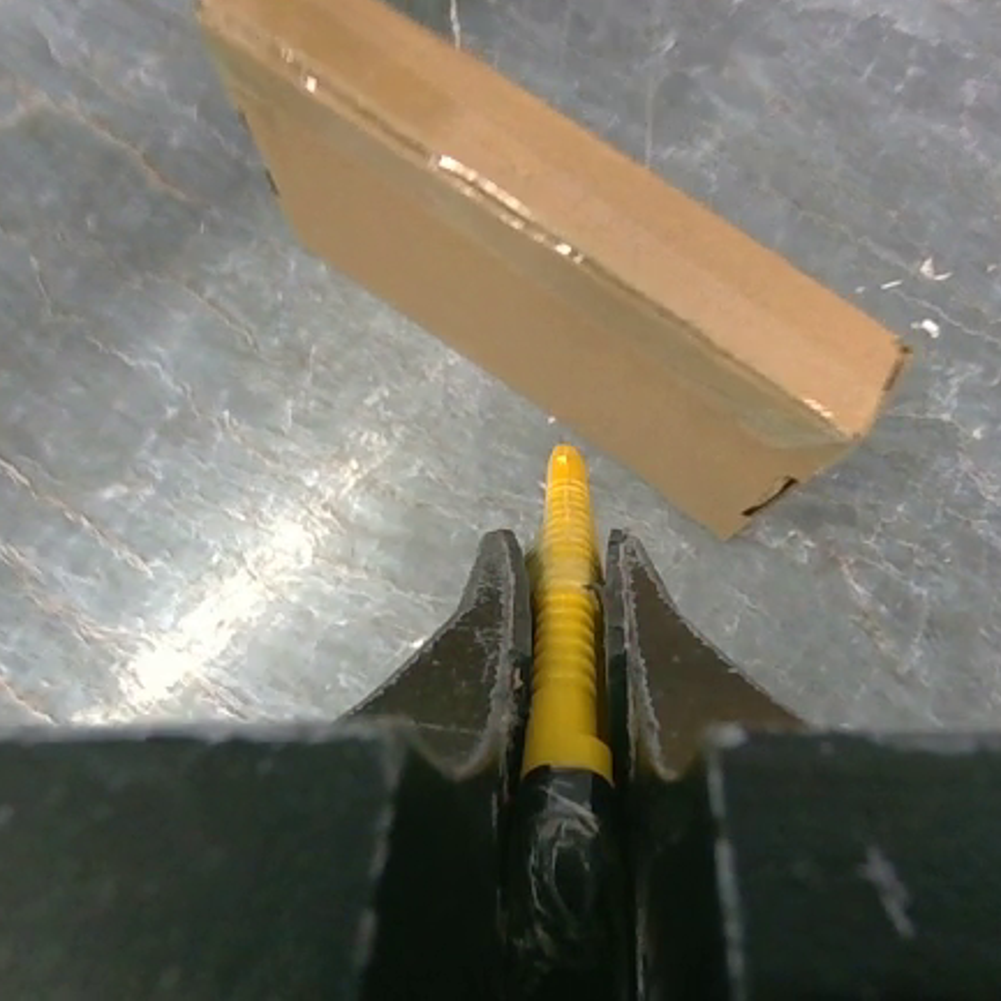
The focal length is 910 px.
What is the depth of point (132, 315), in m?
0.35
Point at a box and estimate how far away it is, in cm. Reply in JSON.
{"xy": [592, 285], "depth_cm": 22.4}
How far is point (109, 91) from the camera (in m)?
0.36
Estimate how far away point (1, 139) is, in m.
0.36
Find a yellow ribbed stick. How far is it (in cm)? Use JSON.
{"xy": [567, 740], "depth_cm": 9.1}
